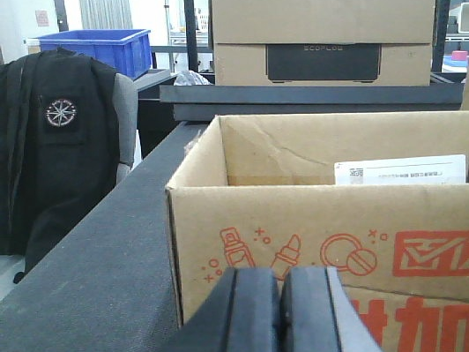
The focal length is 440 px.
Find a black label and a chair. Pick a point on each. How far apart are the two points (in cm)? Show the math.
Black label: pixel (323, 63), depth ≈ 94.9 cm
Chair: pixel (57, 148), depth ≈ 108.3 cm
Difference across the image ≈ 66.4 cm
Depth difference = 108.3 - 94.9 = 13.4 cm
Straight-line distance = √(difference across the image² + depth difference²) = √(66.4² + 13.4²) = 67.7 cm
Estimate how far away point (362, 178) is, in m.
0.334
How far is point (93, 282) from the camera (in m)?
0.398
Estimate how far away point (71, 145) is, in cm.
109.0
